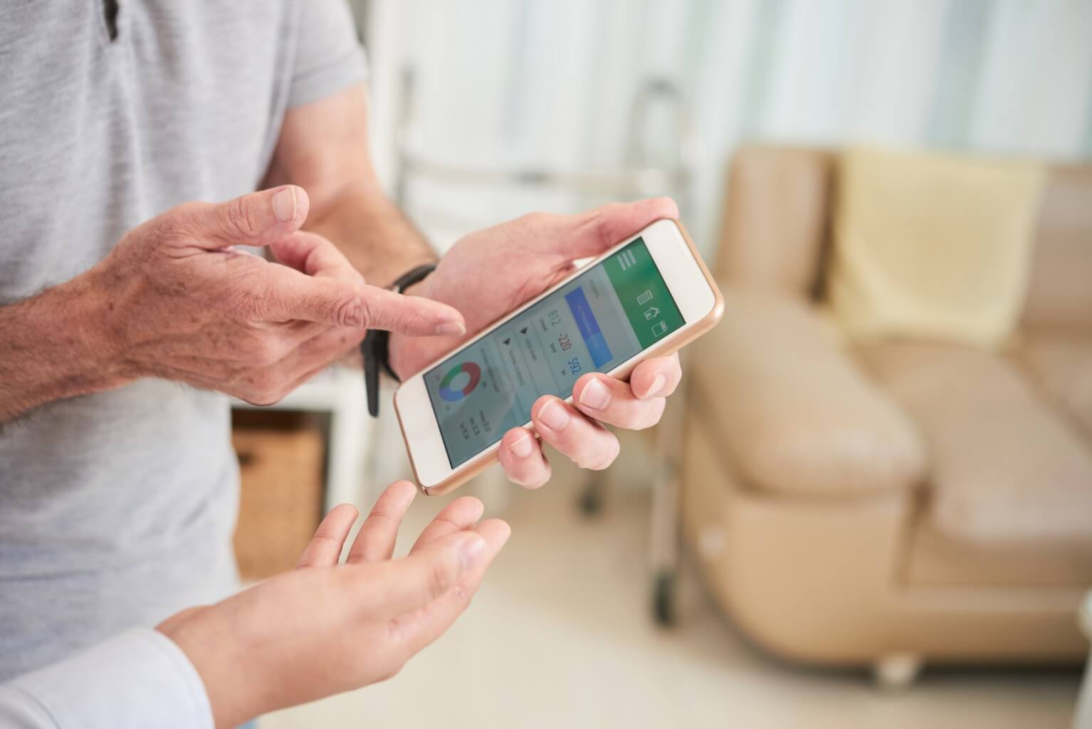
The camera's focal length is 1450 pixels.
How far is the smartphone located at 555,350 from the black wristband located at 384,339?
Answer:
0.076 m
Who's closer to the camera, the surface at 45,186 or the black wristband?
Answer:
the surface at 45,186
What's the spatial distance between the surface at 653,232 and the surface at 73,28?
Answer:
0.218 m
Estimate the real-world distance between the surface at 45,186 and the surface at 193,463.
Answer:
0.122 m
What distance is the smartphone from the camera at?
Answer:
0.558 m
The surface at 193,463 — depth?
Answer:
0.561 m
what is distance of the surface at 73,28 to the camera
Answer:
0.494 m
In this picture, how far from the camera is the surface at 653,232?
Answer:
0.548 m
